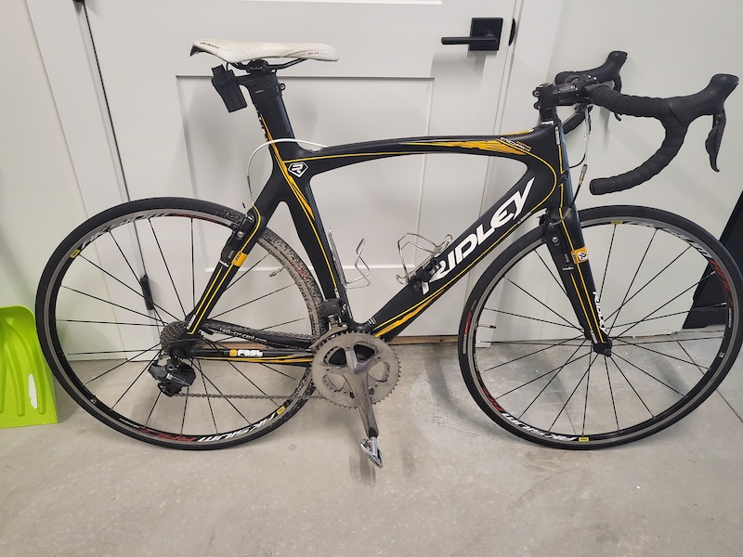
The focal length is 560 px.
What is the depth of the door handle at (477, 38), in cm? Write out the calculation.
Edge pixels: (441, 38), (500, 38)
Actual size ≈ 13.3 cm
Apparent size = 500 - 441 = 59 px
Depth = focal length × actual size / apparent size = 560 × 13.3 / 59 = 126.2 cm
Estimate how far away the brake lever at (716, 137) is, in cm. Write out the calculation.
Edge pixels: (723, 109), (715, 172)
Actual size ≈ 10.8 cm
Apparent size = √((723 - 715)² + (172 - 109)²) = 64 px
Depth = focal length × actual size / apparent size = 560 × 10.8 / 64 = 94.5 cm
